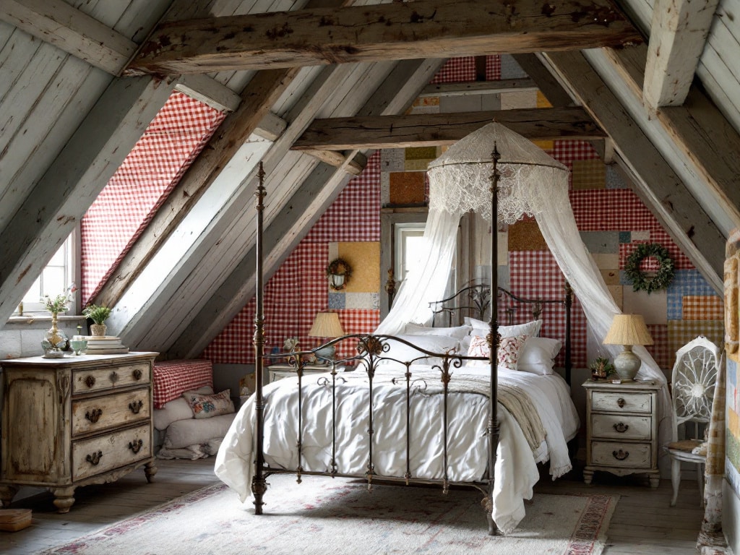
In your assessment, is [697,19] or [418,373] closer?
[697,19]

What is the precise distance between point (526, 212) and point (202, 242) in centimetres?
242

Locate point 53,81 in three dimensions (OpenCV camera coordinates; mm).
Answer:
(-1539, -955, 3949)

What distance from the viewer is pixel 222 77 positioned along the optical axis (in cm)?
500

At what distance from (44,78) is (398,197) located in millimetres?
4056

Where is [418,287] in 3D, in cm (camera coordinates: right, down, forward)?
(38, 8, 639)

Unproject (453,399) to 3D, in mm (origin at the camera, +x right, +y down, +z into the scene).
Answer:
(485, 707, 4711)

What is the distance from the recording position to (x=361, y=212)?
300 inches

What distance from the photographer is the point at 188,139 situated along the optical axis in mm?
5312

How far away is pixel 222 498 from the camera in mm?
5223

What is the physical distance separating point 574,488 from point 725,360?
173 cm

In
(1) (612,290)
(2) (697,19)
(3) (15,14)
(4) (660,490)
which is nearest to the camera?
(2) (697,19)

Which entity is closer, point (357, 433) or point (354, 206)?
point (357, 433)

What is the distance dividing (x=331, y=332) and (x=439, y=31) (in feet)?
12.3

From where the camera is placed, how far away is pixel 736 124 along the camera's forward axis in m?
3.26

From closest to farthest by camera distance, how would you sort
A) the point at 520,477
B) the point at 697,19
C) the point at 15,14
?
the point at 697,19, the point at 15,14, the point at 520,477

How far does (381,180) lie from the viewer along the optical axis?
7.54 metres

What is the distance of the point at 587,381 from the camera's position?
6.06 meters

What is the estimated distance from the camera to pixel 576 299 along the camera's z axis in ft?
22.6

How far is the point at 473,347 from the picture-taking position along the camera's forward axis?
633cm

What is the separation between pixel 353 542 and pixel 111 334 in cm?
286

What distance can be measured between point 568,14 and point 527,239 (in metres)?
3.50

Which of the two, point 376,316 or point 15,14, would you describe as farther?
point 376,316
